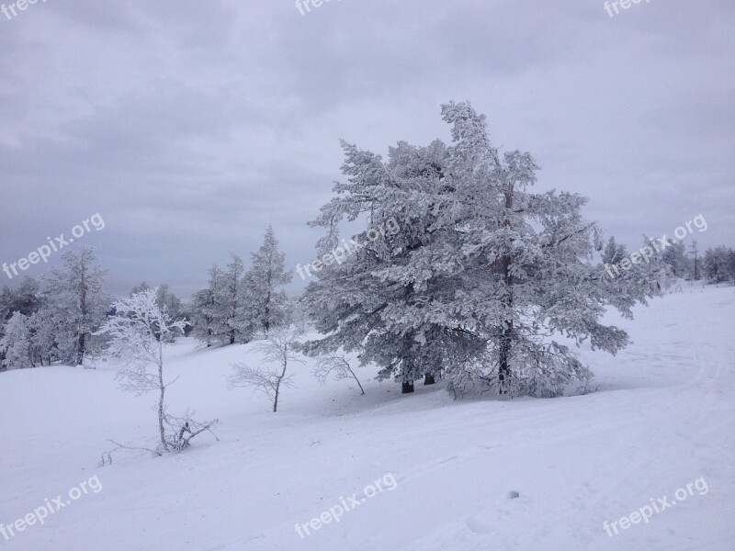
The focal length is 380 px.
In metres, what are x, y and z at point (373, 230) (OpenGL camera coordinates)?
(0.18, 1.36, -11.34)

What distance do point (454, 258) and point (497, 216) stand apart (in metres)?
1.65

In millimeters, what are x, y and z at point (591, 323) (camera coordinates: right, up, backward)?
(5561, -1199, -9445)

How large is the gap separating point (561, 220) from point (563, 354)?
3512 mm

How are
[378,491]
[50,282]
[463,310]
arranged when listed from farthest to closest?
1. [50,282]
2. [463,310]
3. [378,491]

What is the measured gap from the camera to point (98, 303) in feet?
102

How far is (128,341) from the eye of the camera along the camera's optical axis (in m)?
10.0

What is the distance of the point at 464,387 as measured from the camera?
11297mm

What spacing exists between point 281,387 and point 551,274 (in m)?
15.3

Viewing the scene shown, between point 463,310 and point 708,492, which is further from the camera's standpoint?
point 463,310

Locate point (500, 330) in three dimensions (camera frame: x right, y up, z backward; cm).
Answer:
(367, -151, -1051)

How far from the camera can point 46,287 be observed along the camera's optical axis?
2995 cm

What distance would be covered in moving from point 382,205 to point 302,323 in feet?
20.9

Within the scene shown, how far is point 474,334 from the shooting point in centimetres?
1120

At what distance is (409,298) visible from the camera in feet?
37.8

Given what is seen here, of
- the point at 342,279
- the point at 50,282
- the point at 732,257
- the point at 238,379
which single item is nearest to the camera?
the point at 342,279

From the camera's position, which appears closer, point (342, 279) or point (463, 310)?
point (463, 310)

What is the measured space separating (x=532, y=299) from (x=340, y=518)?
22.6 ft

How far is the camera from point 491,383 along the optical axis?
11133 millimetres

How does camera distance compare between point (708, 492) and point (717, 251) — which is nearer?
point (708, 492)

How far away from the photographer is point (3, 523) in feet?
23.3

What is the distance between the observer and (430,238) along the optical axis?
1158 cm

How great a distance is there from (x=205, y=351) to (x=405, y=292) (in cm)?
3150
